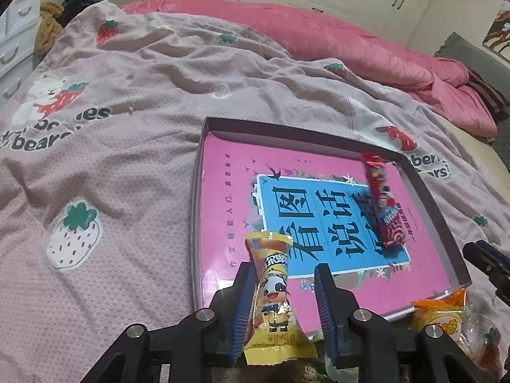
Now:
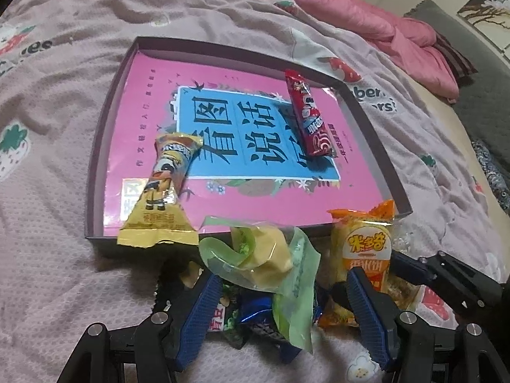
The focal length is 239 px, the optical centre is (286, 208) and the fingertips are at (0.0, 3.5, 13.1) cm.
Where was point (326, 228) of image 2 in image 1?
[407, 316]
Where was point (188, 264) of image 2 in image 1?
[300, 366]
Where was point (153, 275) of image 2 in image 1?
[263, 373]
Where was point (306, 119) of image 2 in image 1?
[382, 209]
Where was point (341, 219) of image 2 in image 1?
[422, 309]
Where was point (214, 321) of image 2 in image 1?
out of view
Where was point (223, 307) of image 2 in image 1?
out of view
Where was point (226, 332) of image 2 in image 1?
out of view
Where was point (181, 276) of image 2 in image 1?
[291, 374]
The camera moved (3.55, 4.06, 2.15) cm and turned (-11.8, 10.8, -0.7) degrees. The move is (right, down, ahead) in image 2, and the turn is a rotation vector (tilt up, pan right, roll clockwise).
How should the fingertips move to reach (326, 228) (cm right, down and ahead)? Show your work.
Same point in image 1: (407, 316)
Lens distortion: too large to triangulate
Depth by eye ~ 18.7 cm
Right of the camera = (x - centre x) * depth / focal length = (326 - 286) * 18.7 / 239 = 3.1 cm
Down from the camera = (y - centre y) * depth / focal length = (228 - 208) * 18.7 / 239 = 1.6 cm
Offset = (right, down, depth) - fingertips = (3.1, 1.6, 18.7) - (0.0, 3.5, 13.1) = (3.1, -1.9, 5.6) cm
If I closed now, would that point be between the fingertips? no
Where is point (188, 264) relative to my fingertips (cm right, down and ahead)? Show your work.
Same point in image 1: (300, 366)
Lens distortion: too large to triangulate
Depth by eye ~ 12.9 cm
Right of the camera ~ -5.8 cm
Down from the camera ~ 3.3 cm
Offset = (right, down, depth) - fingertips = (-5.8, 3.3, 12.9) - (0.0, 3.5, 13.1) = (-5.8, -0.2, -0.2) cm
If I closed now, would that point be between the fingertips? no
